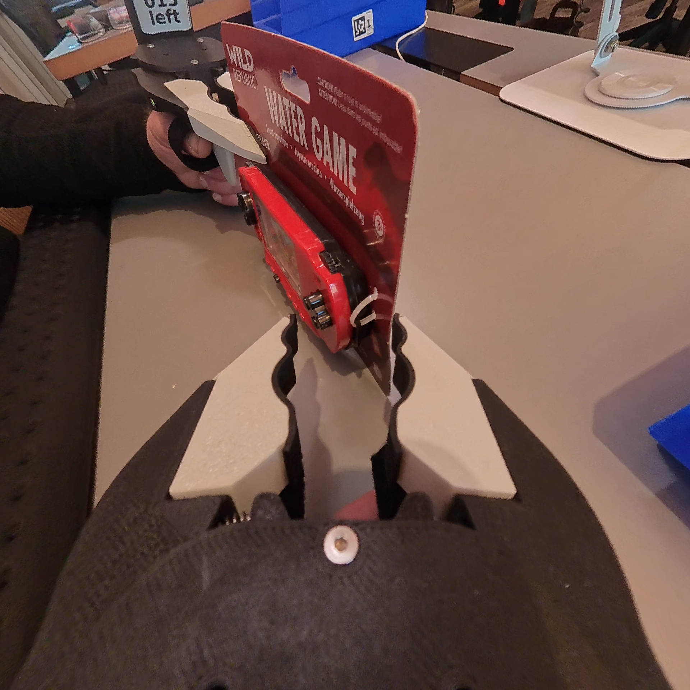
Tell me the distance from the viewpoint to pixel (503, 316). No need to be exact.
about 0.20 metres
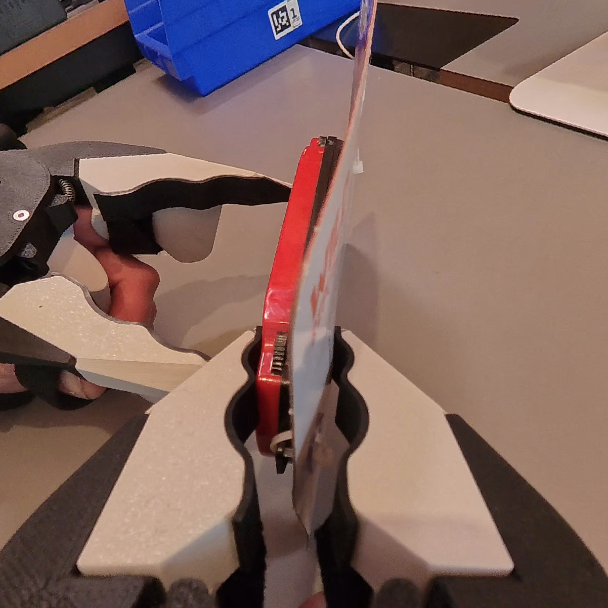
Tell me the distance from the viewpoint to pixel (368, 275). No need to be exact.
about 0.26 metres
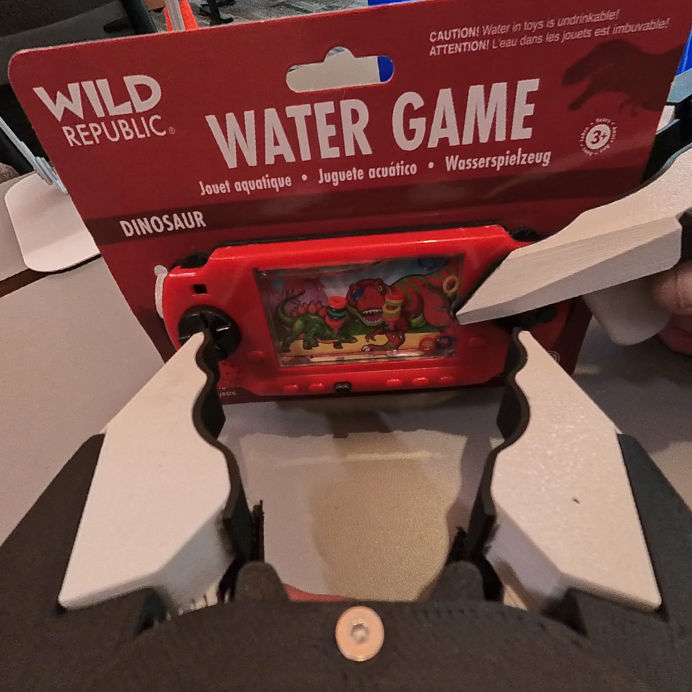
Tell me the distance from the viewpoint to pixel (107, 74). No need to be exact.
about 0.12 metres
